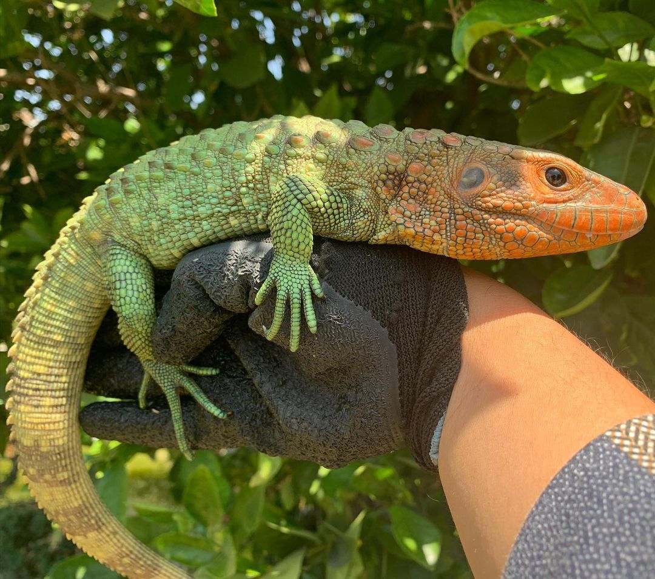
Of the black glove and the spot at pixel (252, 54), the lower depth value goes to the black glove.
Along the camera's viewing axis, the spot at pixel (286, 269) is 40 centimeters out.
The spot at pixel (292, 276) lies at roughly 40 centimeters from the camera.
The spot at pixel (609, 97) lies at roughly 44 centimeters from the camera.
